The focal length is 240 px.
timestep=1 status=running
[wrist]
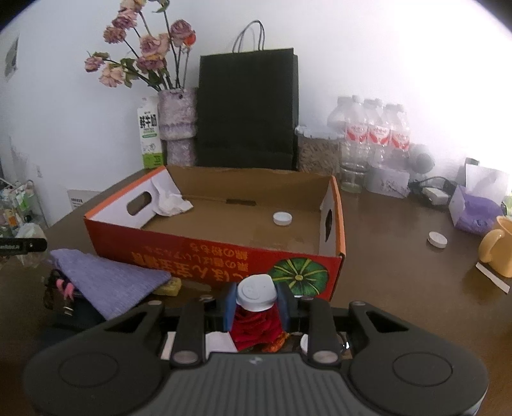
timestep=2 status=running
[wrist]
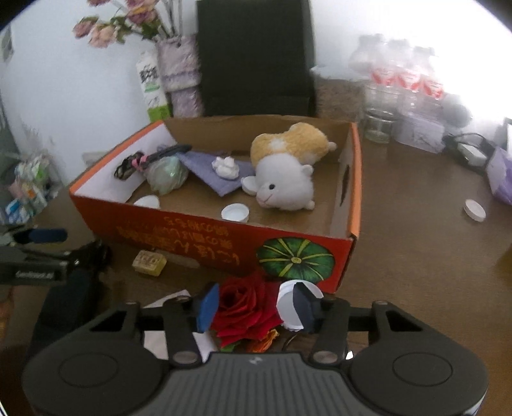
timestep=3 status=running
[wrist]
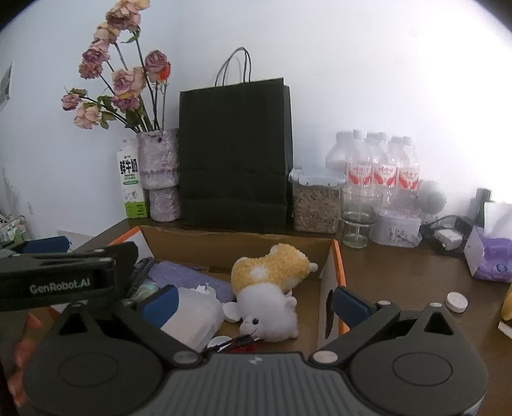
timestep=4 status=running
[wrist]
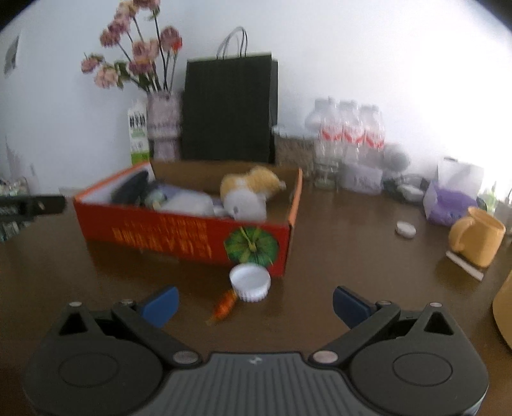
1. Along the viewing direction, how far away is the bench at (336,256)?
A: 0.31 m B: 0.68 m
A
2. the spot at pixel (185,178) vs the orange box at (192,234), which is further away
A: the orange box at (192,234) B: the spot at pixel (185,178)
B
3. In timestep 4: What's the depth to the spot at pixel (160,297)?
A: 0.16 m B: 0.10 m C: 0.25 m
B
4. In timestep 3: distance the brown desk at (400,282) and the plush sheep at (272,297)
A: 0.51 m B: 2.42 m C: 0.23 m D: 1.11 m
C
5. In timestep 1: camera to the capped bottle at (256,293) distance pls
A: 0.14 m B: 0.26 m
A
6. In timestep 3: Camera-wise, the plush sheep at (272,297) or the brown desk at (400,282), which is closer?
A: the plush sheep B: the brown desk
A
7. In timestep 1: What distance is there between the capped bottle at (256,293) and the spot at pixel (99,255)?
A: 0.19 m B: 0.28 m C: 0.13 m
B
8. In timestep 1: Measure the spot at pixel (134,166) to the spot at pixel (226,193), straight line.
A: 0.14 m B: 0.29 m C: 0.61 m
C
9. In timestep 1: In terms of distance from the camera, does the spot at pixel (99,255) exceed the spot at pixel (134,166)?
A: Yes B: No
B
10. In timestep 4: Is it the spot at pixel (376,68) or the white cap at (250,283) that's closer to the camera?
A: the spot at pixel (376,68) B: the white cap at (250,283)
B
